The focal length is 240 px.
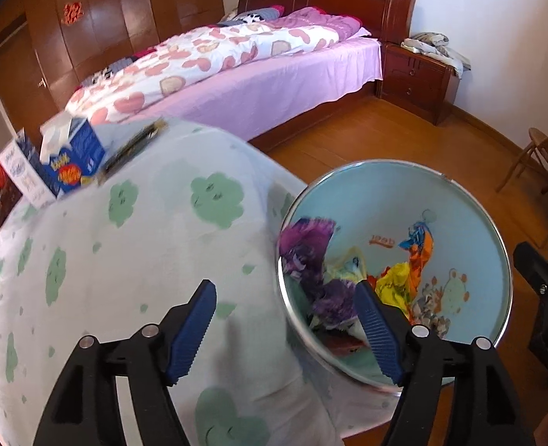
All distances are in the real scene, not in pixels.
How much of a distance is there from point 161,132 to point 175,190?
0.128 m

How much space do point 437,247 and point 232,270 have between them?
0.250 meters

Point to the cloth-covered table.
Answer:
[129, 258]

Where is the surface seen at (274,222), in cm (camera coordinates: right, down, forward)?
(0.0, -0.1, 19.6)

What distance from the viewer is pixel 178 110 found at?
771 mm

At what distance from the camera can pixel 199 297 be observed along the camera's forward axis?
0.096 m

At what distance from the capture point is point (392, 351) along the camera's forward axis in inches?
2.58

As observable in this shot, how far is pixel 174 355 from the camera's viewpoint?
65mm

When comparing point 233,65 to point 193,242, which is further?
point 233,65

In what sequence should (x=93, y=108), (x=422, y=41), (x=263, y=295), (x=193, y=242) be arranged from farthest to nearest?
(x=422, y=41), (x=93, y=108), (x=193, y=242), (x=263, y=295)

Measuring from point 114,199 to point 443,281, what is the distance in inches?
16.22

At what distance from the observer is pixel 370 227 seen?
30.1 centimetres

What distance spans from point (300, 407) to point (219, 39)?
135.2 centimetres

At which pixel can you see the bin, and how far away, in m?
(474, 239), 0.188 m

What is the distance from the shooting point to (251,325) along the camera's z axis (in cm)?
13.3

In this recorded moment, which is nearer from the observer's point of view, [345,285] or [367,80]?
[345,285]

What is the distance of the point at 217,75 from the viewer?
0.853 meters

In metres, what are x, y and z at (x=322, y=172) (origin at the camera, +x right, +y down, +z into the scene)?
(0.229, -0.241, 1.102)

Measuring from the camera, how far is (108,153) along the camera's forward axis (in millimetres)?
296
